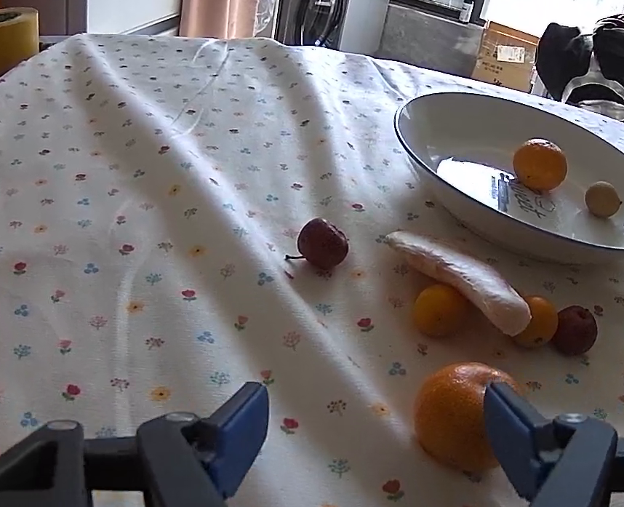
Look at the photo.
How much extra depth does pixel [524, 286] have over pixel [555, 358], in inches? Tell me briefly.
My estimate is 1.6 inches.

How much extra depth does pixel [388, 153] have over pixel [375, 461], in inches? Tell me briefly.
My estimate is 7.9 inches.

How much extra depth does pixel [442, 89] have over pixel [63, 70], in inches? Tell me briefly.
My estimate is 3.8 inches.

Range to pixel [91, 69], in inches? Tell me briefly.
About 16.9 inches.

